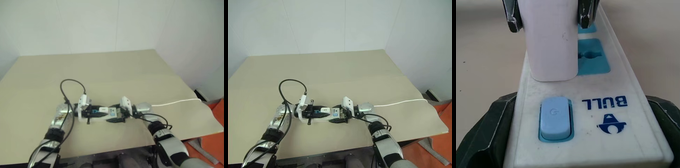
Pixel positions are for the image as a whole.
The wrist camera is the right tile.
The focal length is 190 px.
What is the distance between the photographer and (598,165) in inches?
2.48

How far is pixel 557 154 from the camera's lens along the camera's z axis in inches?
2.53

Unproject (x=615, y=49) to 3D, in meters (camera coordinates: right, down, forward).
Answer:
(0.028, -0.020, 0.110)

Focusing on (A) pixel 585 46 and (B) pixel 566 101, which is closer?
(B) pixel 566 101

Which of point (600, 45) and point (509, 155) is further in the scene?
point (600, 45)

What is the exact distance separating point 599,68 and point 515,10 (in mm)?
49

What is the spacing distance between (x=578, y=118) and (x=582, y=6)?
0.045 meters

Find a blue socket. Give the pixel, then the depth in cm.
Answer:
(593, 56), 10.9 cm

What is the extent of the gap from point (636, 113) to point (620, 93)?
0.040 feet

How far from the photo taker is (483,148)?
0.190 feet

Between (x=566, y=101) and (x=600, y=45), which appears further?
(x=600, y=45)

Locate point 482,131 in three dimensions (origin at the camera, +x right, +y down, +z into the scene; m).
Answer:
(-0.029, 0.016, 0.063)

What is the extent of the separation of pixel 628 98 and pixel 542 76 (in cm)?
4.0

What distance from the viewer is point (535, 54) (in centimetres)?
8.3

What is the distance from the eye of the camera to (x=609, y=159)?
0.208ft

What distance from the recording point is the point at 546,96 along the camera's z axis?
8.3 centimetres

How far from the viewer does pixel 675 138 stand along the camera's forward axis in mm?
67

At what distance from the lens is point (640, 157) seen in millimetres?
63
